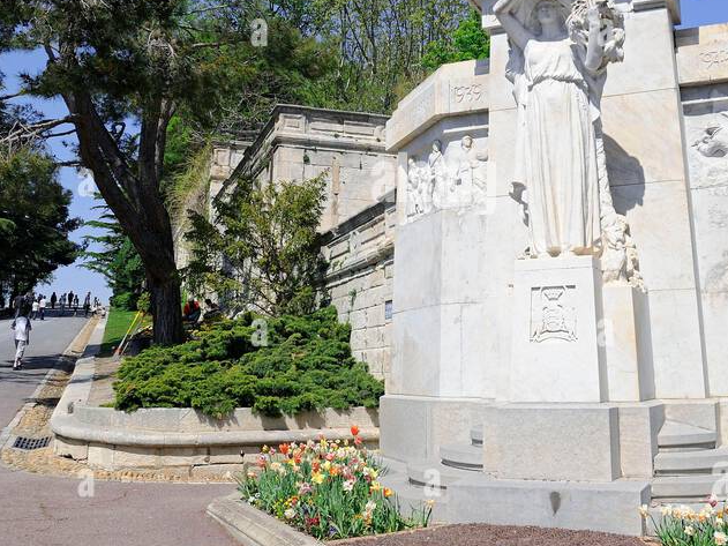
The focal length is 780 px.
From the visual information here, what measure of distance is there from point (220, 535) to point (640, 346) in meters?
4.15

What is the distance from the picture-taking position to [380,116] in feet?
75.4

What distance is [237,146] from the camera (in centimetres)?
3125

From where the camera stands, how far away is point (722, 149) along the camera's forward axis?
738cm

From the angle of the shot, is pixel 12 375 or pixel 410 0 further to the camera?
pixel 410 0

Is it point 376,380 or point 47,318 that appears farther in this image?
point 47,318

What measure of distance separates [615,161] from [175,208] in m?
26.6

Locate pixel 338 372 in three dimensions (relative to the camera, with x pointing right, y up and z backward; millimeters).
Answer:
(-381, -1604, -12809)

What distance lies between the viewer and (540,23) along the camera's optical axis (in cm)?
693

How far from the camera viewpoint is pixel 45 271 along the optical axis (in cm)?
6478

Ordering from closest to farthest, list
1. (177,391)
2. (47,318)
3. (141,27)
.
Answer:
1. (177,391)
2. (141,27)
3. (47,318)

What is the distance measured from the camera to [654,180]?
285 inches

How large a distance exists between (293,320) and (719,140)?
30.9ft

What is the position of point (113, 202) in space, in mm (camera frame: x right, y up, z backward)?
(-5796, 1672, -18694)

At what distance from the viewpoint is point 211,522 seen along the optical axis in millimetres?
7910

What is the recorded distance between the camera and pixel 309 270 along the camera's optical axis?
1685 centimetres

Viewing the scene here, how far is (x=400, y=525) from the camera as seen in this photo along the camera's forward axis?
6.23 m

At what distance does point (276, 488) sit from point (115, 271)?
42892 millimetres

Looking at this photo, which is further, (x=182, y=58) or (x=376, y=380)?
(x=182, y=58)

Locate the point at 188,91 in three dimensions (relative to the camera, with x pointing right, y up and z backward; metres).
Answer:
(-3.64, 3.82, -16.51)

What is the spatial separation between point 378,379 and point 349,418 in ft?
2.82

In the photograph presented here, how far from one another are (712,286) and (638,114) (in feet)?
5.99

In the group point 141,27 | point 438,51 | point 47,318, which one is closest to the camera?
point 141,27
